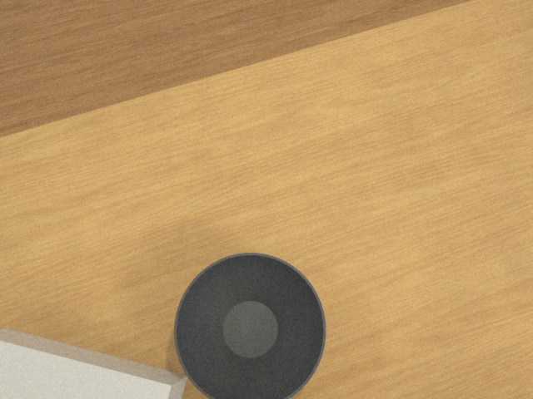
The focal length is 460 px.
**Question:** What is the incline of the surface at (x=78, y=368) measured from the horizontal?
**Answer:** 0°

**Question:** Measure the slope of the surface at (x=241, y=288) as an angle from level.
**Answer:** 49°

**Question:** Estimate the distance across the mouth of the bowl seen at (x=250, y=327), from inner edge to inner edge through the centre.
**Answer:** 9.7 cm

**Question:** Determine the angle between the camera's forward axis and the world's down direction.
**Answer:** 17°

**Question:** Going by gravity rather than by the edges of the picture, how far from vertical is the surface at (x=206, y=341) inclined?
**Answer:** 40°

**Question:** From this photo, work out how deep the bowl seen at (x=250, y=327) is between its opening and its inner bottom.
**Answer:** 4.0 cm

